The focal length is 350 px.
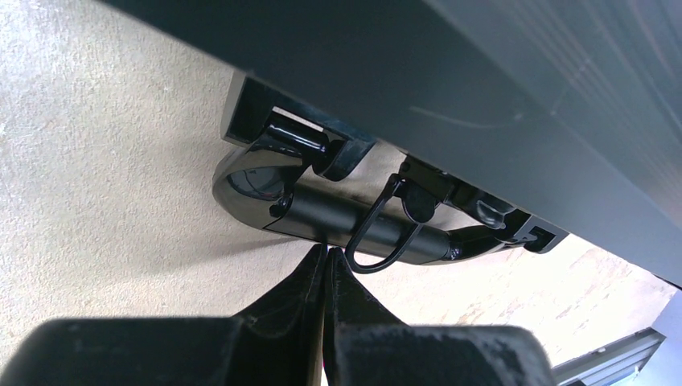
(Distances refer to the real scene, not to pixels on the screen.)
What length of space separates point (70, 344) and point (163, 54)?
0.317 feet

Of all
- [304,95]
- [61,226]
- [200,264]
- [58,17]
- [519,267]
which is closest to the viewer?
[304,95]

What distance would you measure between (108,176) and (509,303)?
0.281 meters

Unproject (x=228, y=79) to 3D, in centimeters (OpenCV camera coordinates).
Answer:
(-3.9, -3.8, 11.5)

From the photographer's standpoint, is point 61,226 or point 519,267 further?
point 519,267

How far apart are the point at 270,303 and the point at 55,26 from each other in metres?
0.093

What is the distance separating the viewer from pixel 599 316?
15.23 inches

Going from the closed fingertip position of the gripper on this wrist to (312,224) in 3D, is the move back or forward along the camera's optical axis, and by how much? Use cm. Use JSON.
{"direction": "back", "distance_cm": 2.1}

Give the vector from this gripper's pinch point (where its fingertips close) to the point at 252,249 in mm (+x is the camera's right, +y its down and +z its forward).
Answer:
(-33, -1, 1)

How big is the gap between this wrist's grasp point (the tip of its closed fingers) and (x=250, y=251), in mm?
33

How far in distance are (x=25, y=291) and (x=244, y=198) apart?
8.4cm

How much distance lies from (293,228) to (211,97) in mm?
53

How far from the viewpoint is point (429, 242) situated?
0.161 meters

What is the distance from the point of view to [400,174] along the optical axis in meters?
0.128

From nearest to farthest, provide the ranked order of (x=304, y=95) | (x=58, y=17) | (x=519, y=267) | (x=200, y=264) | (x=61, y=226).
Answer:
(x=304, y=95) → (x=58, y=17) → (x=61, y=226) → (x=200, y=264) → (x=519, y=267)

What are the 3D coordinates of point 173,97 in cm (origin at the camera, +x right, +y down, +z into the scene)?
(-5.5, -3.1, 11.0)

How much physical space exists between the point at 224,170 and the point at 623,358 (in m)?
0.654

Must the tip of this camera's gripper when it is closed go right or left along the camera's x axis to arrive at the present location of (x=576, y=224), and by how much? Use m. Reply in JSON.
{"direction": "right", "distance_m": 0.053}

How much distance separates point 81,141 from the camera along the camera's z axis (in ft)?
0.345

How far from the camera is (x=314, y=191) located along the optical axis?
4.99 inches

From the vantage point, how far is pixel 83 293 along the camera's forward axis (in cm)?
12.6

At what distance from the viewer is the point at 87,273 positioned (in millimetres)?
124

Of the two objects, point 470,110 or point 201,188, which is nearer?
point 470,110

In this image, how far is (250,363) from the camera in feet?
0.131

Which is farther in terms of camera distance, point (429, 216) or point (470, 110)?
point (429, 216)

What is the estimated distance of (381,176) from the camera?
0.524 ft

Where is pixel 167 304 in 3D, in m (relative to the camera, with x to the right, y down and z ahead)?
(-0.074, 0.046, 0.144)
